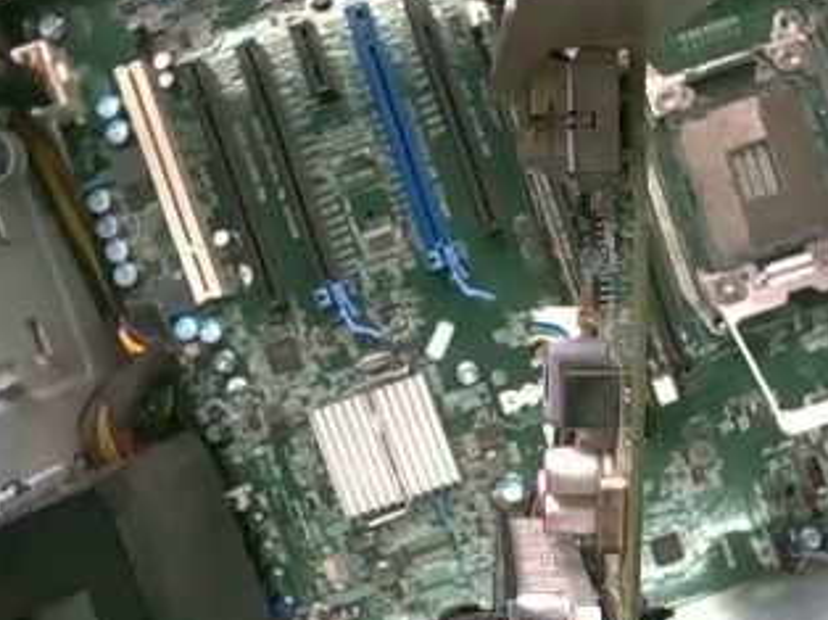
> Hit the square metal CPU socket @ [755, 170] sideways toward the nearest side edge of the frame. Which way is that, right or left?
right
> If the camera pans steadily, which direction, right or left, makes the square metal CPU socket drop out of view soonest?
left
